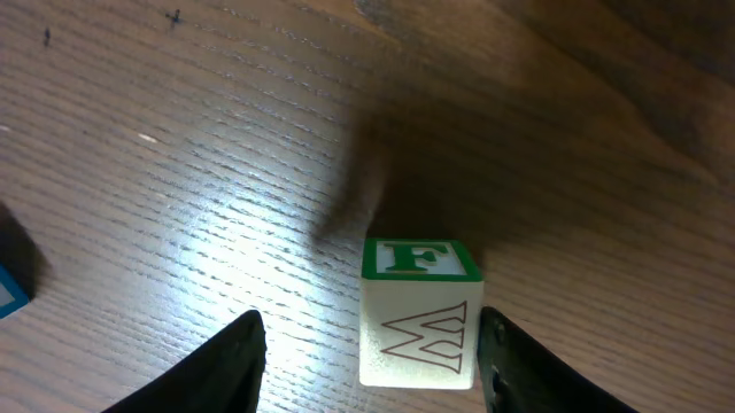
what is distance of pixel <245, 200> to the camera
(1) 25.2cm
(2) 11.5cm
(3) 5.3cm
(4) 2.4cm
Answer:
(2) 11.5cm
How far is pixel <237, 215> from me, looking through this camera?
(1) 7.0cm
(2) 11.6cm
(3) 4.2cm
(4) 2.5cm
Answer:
(2) 11.6cm
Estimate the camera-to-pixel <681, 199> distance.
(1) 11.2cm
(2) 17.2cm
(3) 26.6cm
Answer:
(1) 11.2cm
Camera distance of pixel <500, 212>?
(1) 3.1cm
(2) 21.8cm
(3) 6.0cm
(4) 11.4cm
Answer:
(4) 11.4cm
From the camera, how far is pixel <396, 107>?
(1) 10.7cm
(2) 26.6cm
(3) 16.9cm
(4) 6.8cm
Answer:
(1) 10.7cm
